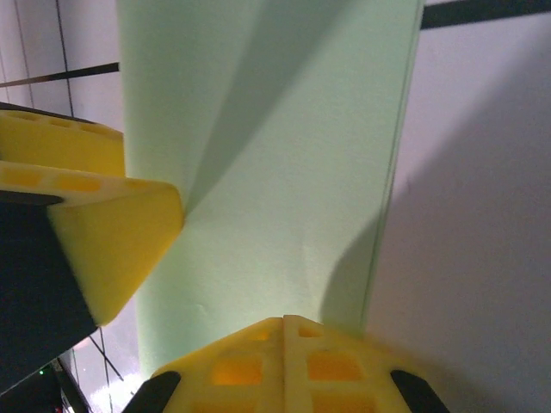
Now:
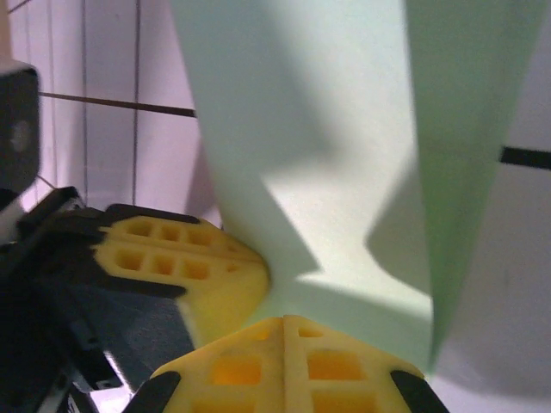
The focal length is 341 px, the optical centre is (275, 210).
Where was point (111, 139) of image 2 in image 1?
hidden
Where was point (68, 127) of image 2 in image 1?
hidden
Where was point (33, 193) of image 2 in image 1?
hidden
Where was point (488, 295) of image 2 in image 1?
[393, 207]
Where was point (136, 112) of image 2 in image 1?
[68, 82]
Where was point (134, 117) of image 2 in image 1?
[68, 89]
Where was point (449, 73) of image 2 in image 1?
out of view
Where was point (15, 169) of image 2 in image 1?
out of view
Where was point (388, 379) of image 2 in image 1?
on the gripper
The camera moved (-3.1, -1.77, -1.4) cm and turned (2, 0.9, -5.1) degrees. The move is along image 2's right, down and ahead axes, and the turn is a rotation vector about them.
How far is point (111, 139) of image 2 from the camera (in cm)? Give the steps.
Match in image 1: hidden, so can't triangulate
Depth by eye ≈ 24.9 cm
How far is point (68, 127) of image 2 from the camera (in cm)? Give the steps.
Match in image 1: hidden, so can't triangulate
Depth by eye ≈ 32.0 cm
